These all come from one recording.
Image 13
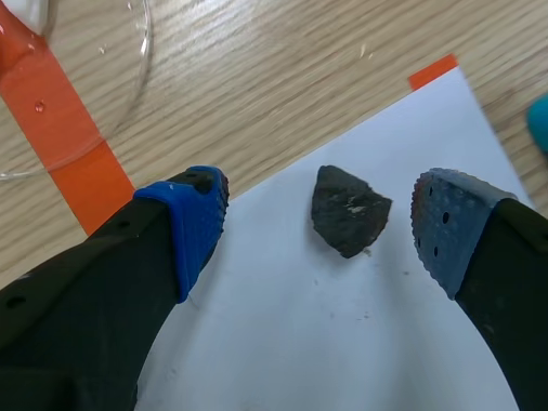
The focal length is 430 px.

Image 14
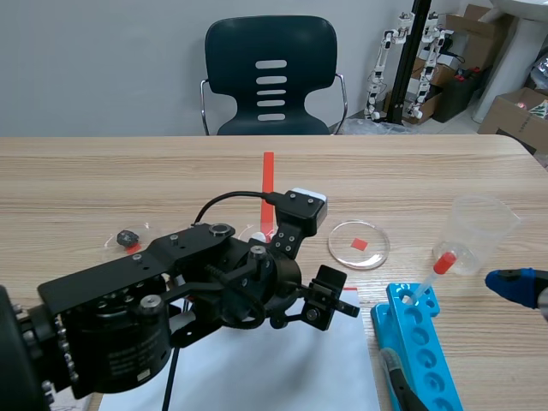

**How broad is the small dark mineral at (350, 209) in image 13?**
about 0.025 m

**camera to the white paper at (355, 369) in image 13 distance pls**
about 0.144 m

